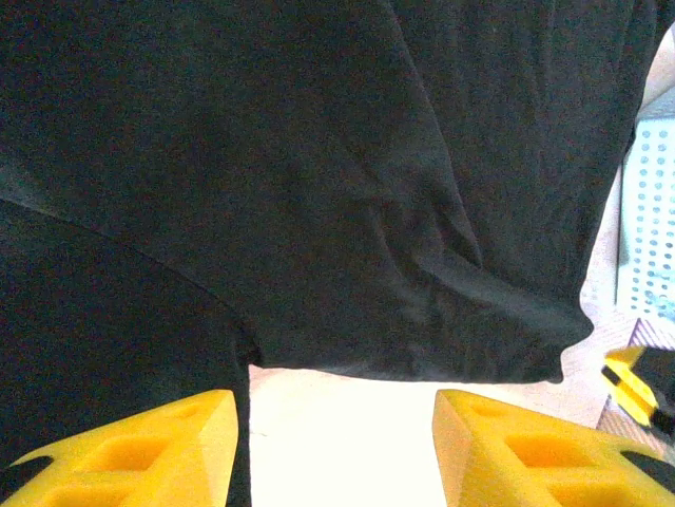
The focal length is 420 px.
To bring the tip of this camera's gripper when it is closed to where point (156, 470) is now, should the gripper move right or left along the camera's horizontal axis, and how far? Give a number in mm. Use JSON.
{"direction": "left", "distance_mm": 26}

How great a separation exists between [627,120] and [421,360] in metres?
0.377

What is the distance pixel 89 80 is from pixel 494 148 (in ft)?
0.895

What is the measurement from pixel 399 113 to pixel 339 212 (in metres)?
0.070

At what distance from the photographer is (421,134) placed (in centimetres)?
25.7

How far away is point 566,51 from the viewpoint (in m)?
0.360

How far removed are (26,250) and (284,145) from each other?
4.65 inches

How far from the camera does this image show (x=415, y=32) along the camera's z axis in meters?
0.245

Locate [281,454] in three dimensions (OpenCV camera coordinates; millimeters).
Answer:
(-31, 123, 254)

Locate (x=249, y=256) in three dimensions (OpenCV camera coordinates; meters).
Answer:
(-0.040, 0.001, 0.205)

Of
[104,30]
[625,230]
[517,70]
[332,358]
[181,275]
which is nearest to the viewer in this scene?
[104,30]

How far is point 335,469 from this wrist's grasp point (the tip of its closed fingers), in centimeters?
22.6

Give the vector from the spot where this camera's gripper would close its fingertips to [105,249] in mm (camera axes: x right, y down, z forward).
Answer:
(-91, -37, 72)

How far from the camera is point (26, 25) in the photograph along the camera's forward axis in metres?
0.138

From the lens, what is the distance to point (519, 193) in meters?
0.355

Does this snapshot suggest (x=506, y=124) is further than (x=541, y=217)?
No

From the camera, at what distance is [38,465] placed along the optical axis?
0.199ft

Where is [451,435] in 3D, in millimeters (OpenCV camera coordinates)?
(24, 35, 81)

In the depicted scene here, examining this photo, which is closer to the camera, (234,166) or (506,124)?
(234,166)

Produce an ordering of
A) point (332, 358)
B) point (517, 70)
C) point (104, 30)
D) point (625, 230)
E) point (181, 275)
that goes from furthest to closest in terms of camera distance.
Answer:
point (625, 230) > point (517, 70) > point (332, 358) > point (181, 275) > point (104, 30)

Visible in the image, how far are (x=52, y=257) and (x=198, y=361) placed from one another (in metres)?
0.074

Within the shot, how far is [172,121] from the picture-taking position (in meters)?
0.173

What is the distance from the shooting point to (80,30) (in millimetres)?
147

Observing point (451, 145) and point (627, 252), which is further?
point (627, 252)

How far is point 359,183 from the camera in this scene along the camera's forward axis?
243 millimetres

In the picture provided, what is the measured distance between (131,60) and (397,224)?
17.0 cm

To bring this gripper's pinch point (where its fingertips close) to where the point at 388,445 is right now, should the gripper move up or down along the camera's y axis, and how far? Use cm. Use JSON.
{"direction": "down", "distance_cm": 11.2}
